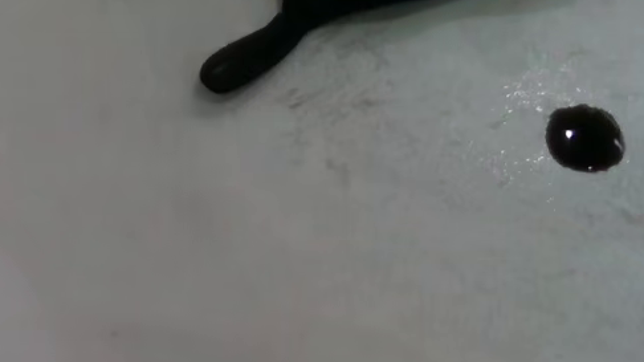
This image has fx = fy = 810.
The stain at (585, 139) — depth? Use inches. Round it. The depth is 10 inches.
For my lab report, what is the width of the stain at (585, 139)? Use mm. 25 millimetres, roughly.
